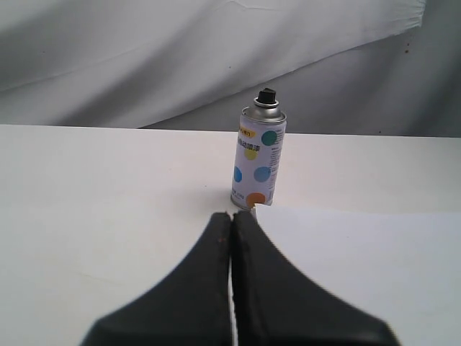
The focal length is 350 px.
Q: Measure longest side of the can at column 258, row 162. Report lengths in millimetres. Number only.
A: 156
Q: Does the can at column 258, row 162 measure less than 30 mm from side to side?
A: no
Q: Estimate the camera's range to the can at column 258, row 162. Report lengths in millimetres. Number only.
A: 440
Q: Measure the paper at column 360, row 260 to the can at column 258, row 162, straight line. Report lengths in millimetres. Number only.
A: 162
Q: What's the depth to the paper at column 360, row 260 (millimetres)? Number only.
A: 407
